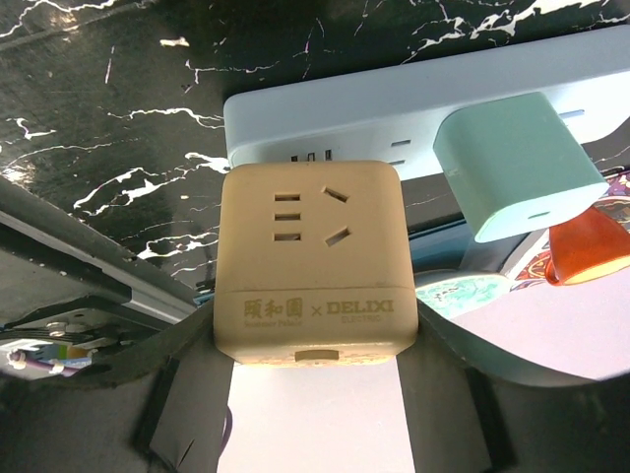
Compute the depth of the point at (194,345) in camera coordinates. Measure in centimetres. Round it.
10
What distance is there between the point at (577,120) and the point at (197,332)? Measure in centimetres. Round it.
17
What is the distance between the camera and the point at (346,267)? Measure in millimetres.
112
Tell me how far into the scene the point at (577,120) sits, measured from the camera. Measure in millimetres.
159
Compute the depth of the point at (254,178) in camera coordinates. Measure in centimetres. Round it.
12
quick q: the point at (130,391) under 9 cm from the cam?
yes
